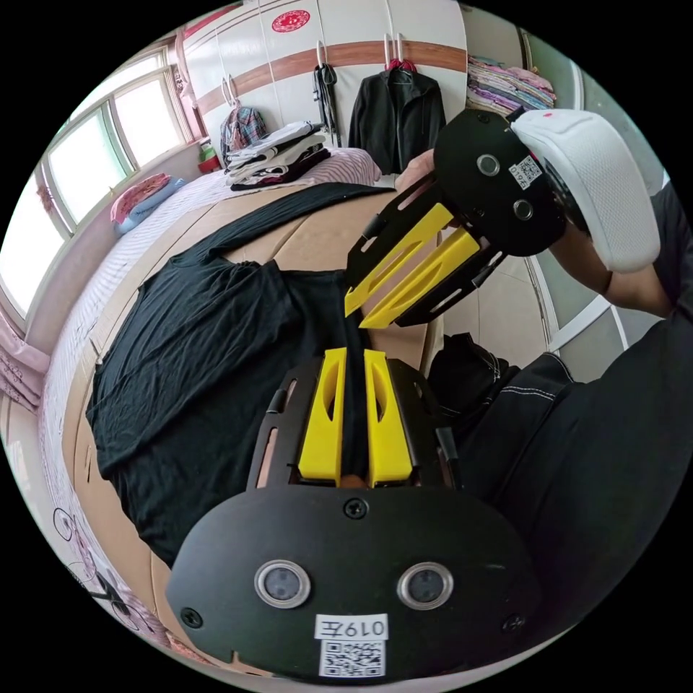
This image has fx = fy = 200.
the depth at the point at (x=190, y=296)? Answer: Around 33.2 cm.
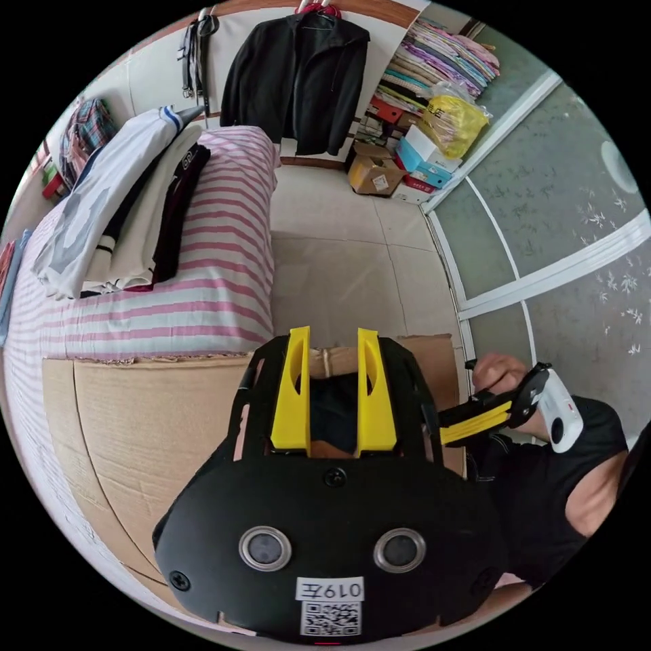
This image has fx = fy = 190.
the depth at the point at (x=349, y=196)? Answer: Around 125.9 cm.
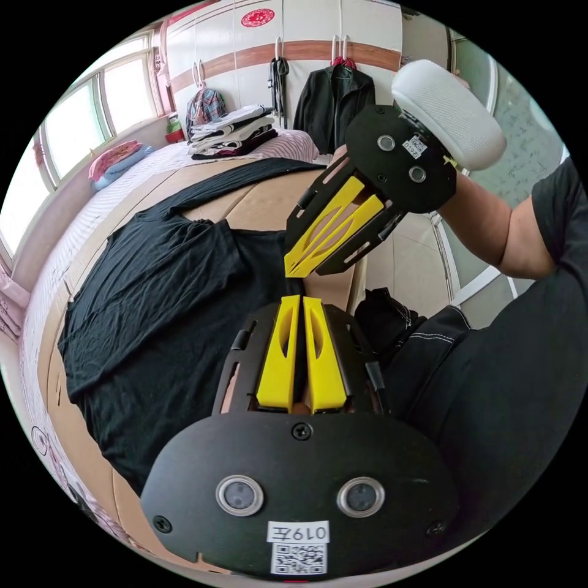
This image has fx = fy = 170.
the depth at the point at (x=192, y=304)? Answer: Around 23.6 cm.
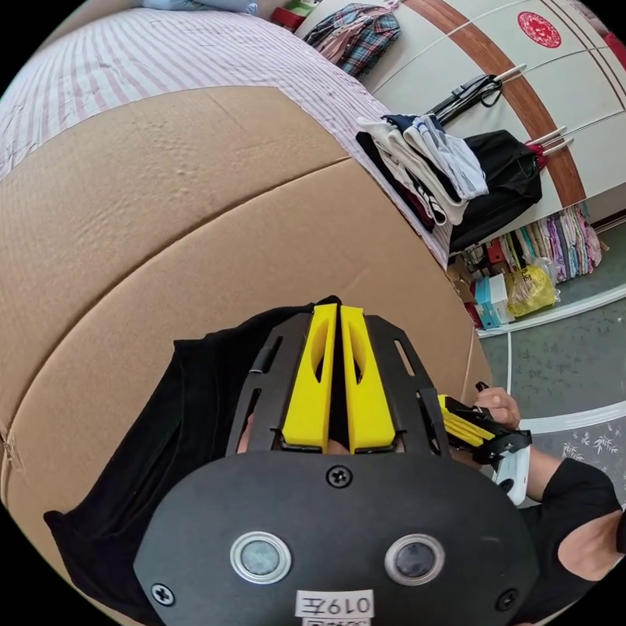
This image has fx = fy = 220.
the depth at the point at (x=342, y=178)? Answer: Around 38.1 cm.
